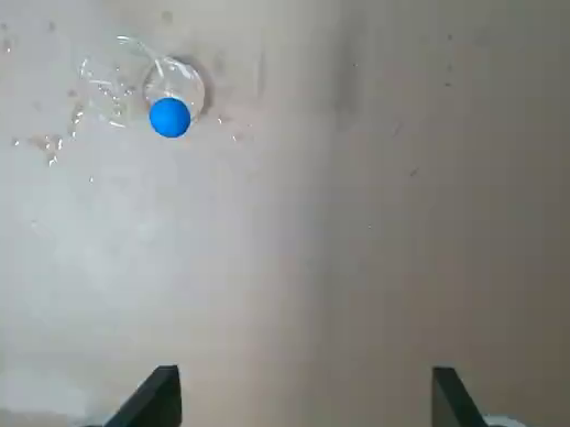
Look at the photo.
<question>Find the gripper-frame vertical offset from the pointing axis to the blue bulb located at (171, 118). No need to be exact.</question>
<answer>Up by 118 mm</answer>
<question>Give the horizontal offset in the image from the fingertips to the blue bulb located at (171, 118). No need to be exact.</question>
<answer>Left by 130 mm</answer>
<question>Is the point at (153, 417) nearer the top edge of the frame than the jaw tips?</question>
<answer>No</answer>
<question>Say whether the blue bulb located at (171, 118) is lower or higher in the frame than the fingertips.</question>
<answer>Higher</answer>
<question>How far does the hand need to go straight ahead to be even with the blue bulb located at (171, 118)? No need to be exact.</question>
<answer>Roughly 220 mm</answer>
